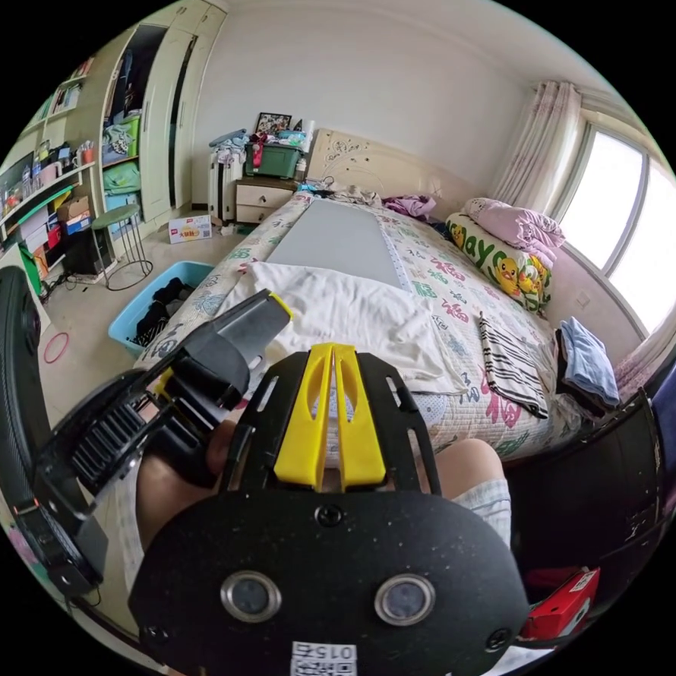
quick q: the surface at x=251, y=422 under 100 mm from the cam? Answer in JSON.
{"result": true}
Next, the distance between the surface at x=251, y=422 and the surface at x=241, y=275. In mm, please. Answer in JSON.
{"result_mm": 562}
In terms of distance from the camera, does the surface at x=471, y=276 exceed the surface at x=504, y=429? Answer in JSON.
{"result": true}
